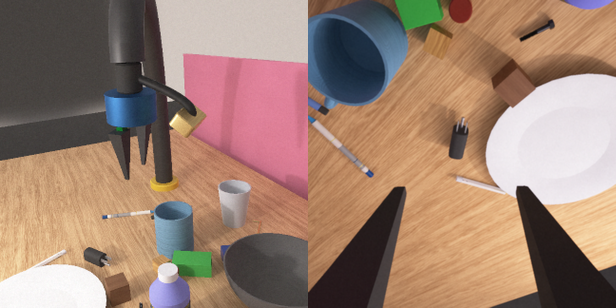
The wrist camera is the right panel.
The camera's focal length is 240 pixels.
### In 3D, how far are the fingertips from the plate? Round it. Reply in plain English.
Estimated at 0.31 m.

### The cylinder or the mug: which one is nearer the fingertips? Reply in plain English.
The cylinder sits closer.

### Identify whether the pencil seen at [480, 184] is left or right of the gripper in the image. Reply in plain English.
Right, as far as I can tell.

